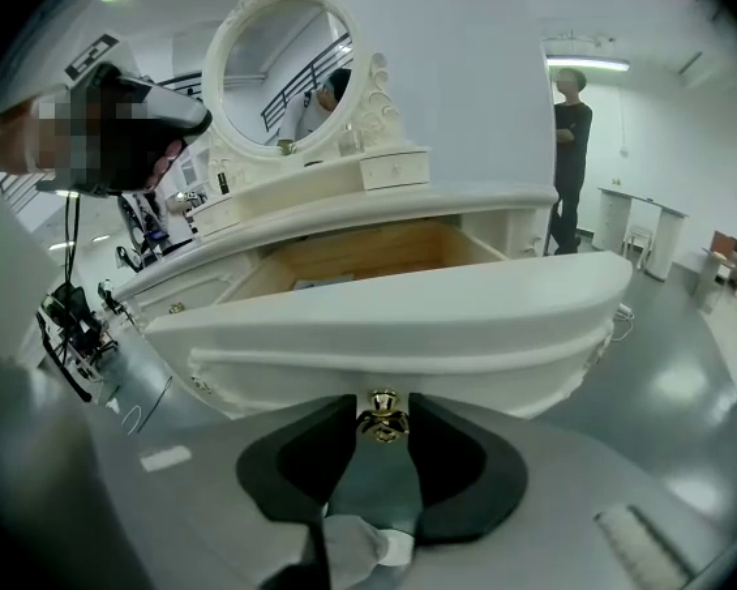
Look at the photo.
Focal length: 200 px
The camera sees the gold knob at (384,415) at a depth of 9.5 cm.
The camera sees the point at (348,379) at a depth of 10.2 cm.
From the point at (518,239) to the gold knob at (384,415) it is 31.5 cm.
Relative to the camera, the point at (397,414) sits at a depth of 9.5 cm.
The point at (226,214) sits 49.8 cm from the camera.
A straight line from the point at (397,414) to the point at (424,338) would be 4.5 cm long.
Comparing how far the point at (348,127) and the point at (424,338) are from the camera, the farther is the point at (348,127).
The point at (385,417) has a depth from the camera of 9.5 cm.
